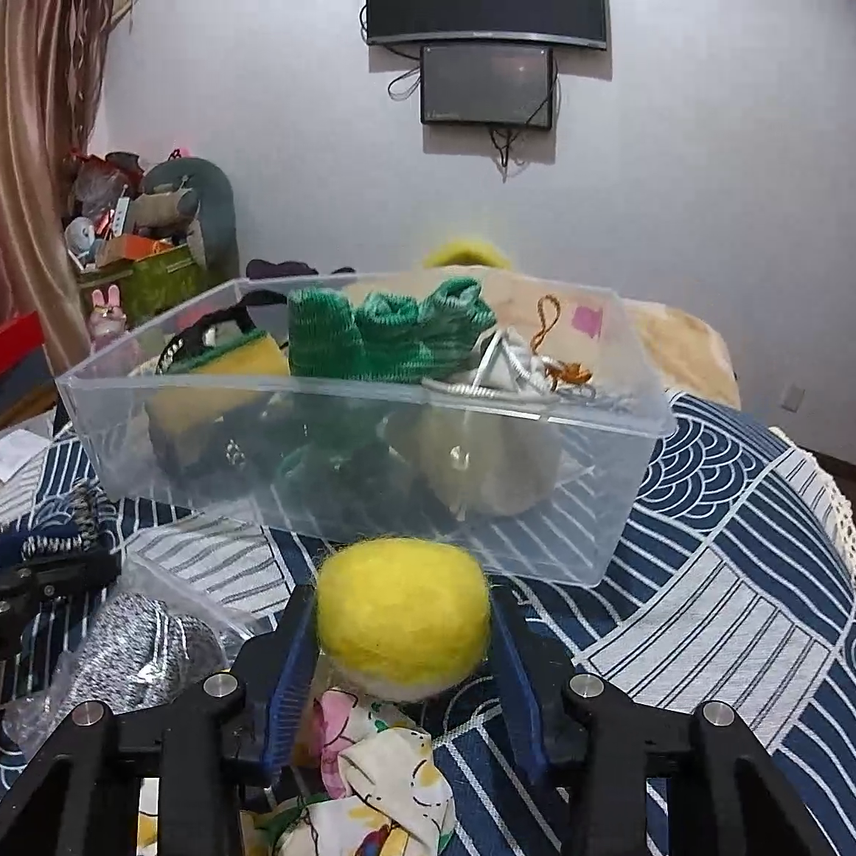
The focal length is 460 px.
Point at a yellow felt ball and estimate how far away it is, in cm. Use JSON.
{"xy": [402, 618], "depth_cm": 10.1}
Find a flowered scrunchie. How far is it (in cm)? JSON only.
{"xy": [368, 826], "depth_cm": 8.0}
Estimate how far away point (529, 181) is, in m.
1.123
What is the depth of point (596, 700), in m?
0.071
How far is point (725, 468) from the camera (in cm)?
17.4
